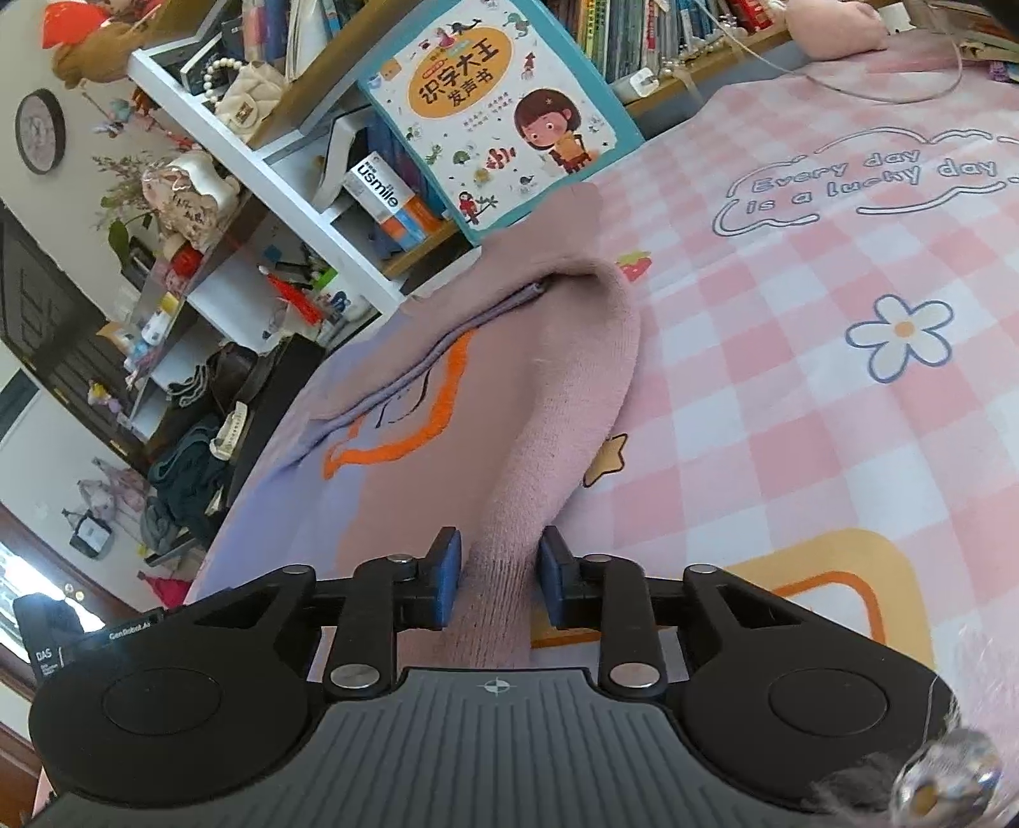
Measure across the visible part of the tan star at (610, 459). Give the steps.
Actual size ≈ 2.1 cm
Opposite edges: (599, 480), (626, 433)
Apparent size = sqrt((626 - 599)^2 + (480 - 433)^2) = 54 px
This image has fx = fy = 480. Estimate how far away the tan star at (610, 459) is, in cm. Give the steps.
Depth = focal length * actual size / apparent size = 480 * 2.1 / 54 = 18.7 cm
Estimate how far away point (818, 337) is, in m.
0.142
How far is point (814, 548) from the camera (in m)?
0.103
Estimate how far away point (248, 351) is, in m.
0.717
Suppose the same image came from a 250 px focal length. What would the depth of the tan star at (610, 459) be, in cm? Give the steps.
Depth = focal length * actual size / apparent size = 250 * 2.1 / 54 = 9.7 cm
